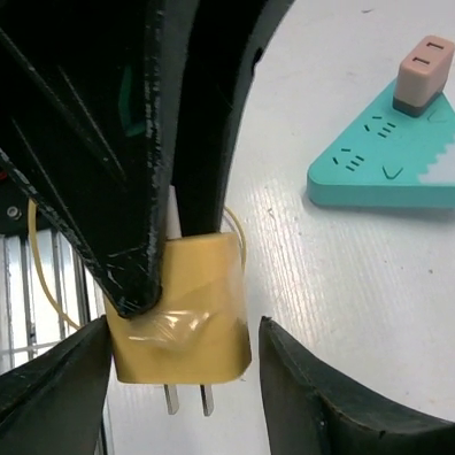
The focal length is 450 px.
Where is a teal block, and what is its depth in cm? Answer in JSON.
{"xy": [398, 172], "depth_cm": 35.4}
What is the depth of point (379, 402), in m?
0.081
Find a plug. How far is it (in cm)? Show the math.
Location: (189, 287)
Edge pixels: (147, 383), (234, 233)
Span in the image = √((234 − 147)² + (383 − 233)²) = 173 px
Physical span ≈ 5.1 cm
Depth = focal length × physical span ÷ span in the image = 450 × 5.1 ÷ 173 = 13.3 cm
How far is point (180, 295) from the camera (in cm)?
12.6
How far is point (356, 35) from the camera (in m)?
0.448
